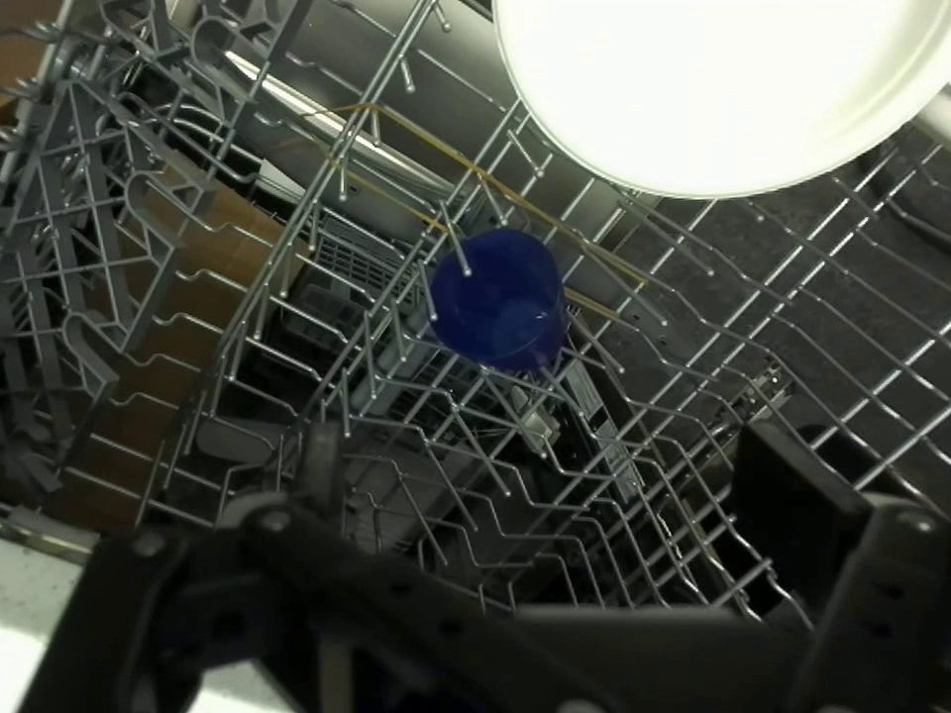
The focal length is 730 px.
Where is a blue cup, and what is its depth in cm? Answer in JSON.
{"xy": [497, 298], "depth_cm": 41.1}
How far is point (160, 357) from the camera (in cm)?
49.0
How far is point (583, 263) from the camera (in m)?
0.475
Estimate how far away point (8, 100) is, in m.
0.294
